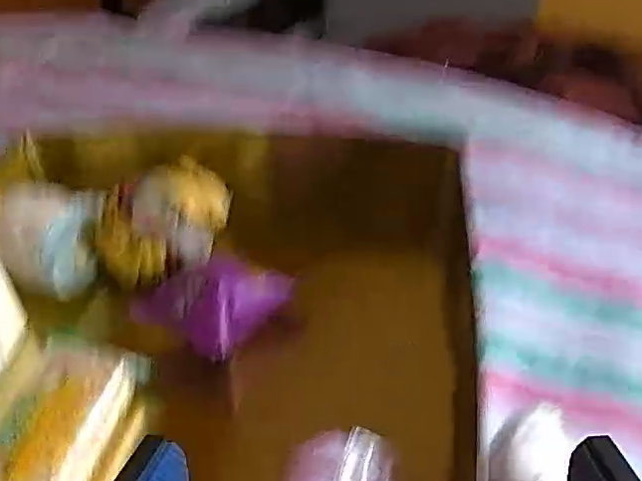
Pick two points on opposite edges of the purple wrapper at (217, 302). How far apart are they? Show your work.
Physical size ≈ 4.3 cm
Opposite edges: (187, 270), (249, 337)
Size in the image = sqrt((249 - 187)^2 + (337 - 270)^2) = 91 px
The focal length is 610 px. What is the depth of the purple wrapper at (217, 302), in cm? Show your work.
Depth = focal length * physical size / size in the image = 610 * 4.3 / 91 = 28.8 cm
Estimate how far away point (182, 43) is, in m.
0.555
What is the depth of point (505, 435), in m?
0.221
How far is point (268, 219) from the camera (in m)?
0.353
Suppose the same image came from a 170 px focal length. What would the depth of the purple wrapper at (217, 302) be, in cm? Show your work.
Depth = focal length * physical size / size in the image = 170 * 4.3 / 91 = 8.0 cm
